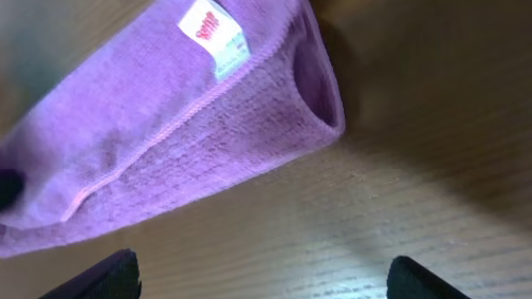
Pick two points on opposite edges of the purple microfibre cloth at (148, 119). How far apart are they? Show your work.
Physical span ≈ 10.2 cm
Edges: (116, 35), (181, 204)
Span in pixels = √((181 − 116)² + (204 − 35)²) = 181 px
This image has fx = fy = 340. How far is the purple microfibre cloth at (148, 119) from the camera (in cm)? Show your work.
Distance from the camera = focal length × physical span / span in pixels = 340 × 10.2 / 181 = 19.2 cm
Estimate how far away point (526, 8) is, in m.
0.125
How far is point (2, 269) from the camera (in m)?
0.308
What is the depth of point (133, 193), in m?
0.200
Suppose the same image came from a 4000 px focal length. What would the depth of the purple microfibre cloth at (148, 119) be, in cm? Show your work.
Distance from the camera = focal length × physical span / span in pixels = 4000 × 10.2 / 181 = 225.4 cm
